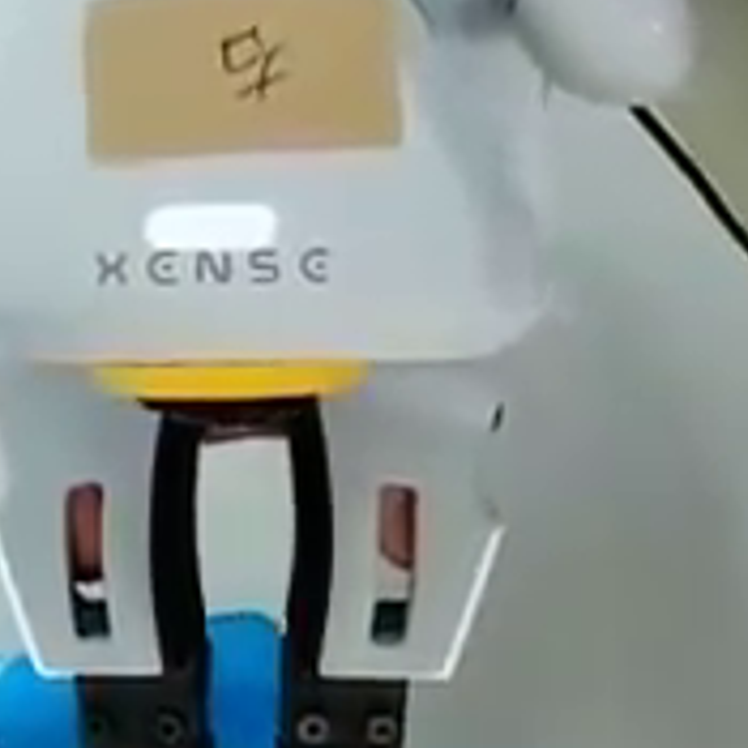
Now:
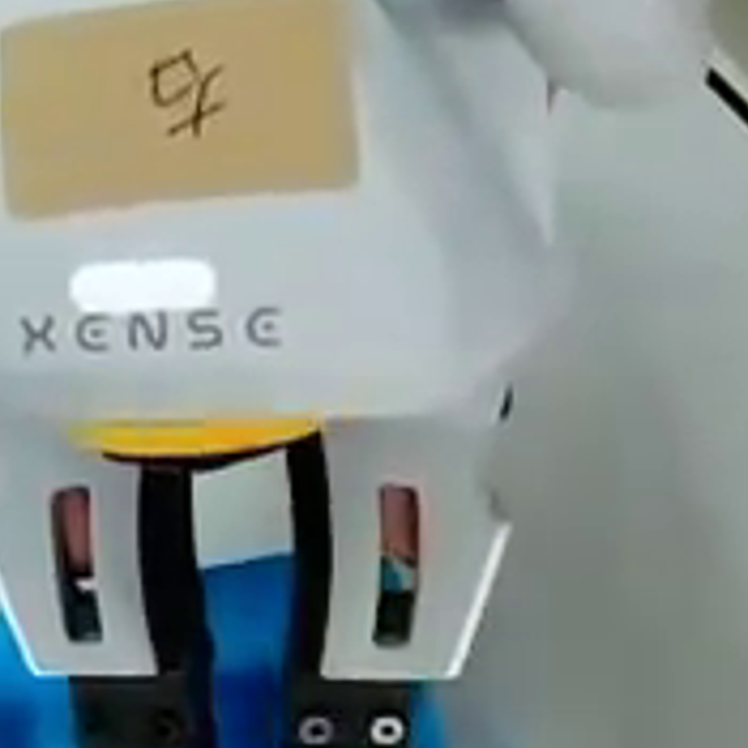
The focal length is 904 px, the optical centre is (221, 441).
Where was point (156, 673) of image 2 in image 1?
moved
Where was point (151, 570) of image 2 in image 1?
moved
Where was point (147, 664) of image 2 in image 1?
moved
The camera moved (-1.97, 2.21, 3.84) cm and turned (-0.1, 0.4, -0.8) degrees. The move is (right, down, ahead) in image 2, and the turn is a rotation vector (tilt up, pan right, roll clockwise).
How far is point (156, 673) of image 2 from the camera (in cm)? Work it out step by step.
Match in image 1: it moved, so can't triangulate
Depth ≈ 14.9 cm
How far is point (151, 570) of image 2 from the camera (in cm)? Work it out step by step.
Match in image 1: it moved, so can't triangulate
Depth ≈ 14.6 cm
